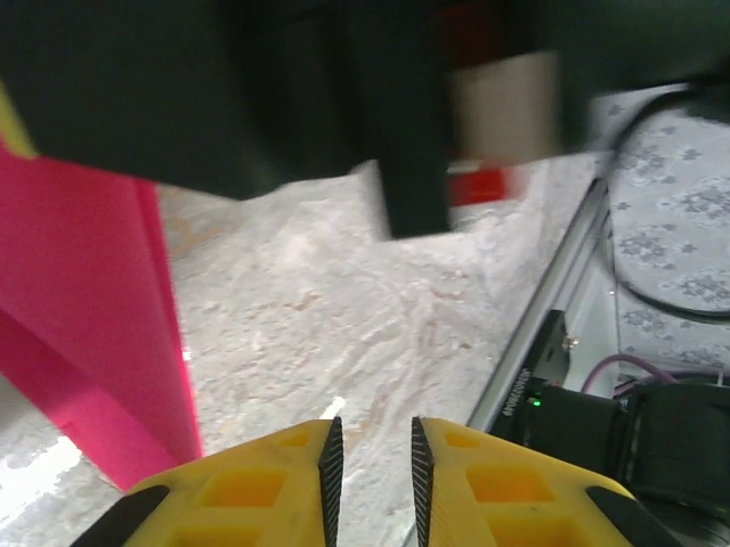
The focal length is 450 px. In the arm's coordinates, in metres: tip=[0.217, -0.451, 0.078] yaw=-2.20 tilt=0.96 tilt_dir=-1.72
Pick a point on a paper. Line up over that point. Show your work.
Paper: pixel (103, 320)
Going straight down, the gripper lands at: (206, 382)
Gap right in the picture: about -0.029 m
Gap up in the picture: about 0.022 m
Picture right, in the arm's axes = (cos(yaw), sin(yaw)) = (cos(-2.20), sin(-2.20)) = (-0.589, -0.808)
Picture up, in the arm's axes = (-sin(yaw), cos(yaw)) = (0.808, -0.589)
Move = gap right * picture right + gap up * picture up = -0.029 * (-0.589, -0.808) + 0.022 * (0.808, -0.589) = (0.035, 0.010) m
Target = tip + move = (0.217, -0.451) + (0.035, 0.010) = (0.252, -0.441) m
Distance to move = sqrt(0.035^2 + 0.010^2) = 0.036 m
Lined up before the move (within 0.02 m)? 0.036 >= 0.02, so no
